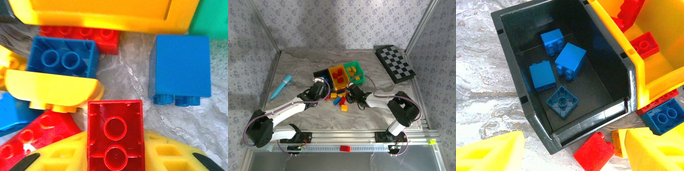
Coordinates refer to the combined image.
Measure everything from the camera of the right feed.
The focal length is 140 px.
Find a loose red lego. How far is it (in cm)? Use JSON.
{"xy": [594, 153], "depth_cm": 15.8}
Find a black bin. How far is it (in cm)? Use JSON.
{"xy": [509, 57], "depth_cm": 14.9}
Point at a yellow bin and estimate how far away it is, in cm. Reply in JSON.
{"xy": [655, 71], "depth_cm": 22.7}
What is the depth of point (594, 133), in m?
0.166
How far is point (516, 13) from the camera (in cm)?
17.6
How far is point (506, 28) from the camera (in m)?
0.172
